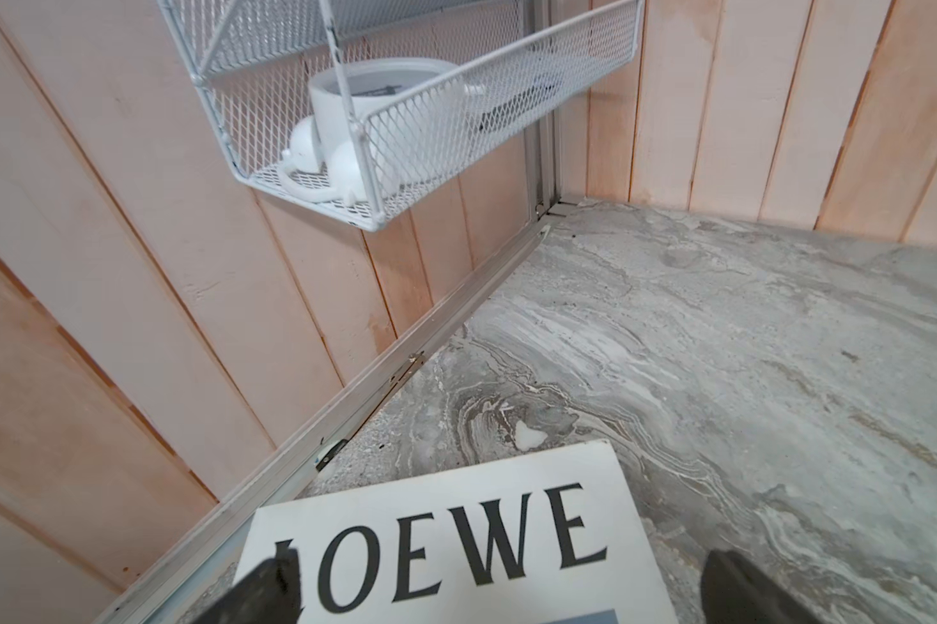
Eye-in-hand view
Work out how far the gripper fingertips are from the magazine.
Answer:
That's about 12.1 cm.
